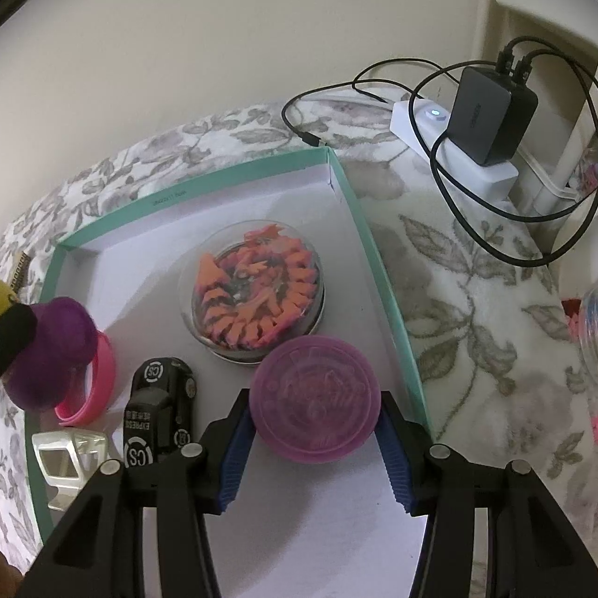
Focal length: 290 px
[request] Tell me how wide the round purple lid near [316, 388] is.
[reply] 0.048 m.
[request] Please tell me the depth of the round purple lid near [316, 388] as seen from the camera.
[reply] 0.103 m.
